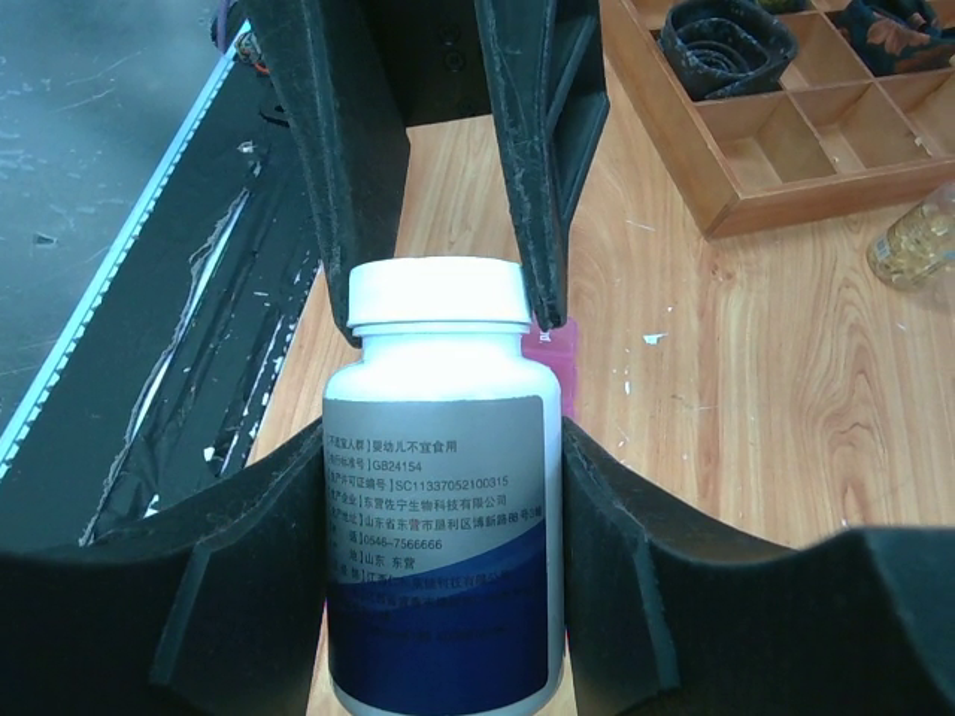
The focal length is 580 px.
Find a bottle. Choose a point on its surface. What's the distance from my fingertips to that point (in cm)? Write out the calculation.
Where the fingertips would meet: at (447, 430), depth ≈ 14.9 cm
Bottle: at (442, 425), depth ≈ 9.9 cm
Ahead = object depth − fingertip depth = 9.9 − 14.9 = -5.0 cm
Right of the fingertips ≈ 0.1 cm
Down from the fingertips ≈ -0.7 cm
Distance = √(ahead² + right² + down²) = √((-5.0)² + 0.1² + (-0.7)²) = 5.0 cm
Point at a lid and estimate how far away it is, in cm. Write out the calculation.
Location: (442, 290)
Edges: (350, 293), (525, 288)
Span in the image = √((525 − 350)² + (293 − 288)²) = 175 px
Physical span ≈ 3.4 cm
Depth = focal length × physical span ÷ span in the image = 580 × 3.4 ÷ 175 = 11.3 cm
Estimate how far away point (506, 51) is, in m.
0.110
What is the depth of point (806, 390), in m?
0.383
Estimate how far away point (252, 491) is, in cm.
9.4
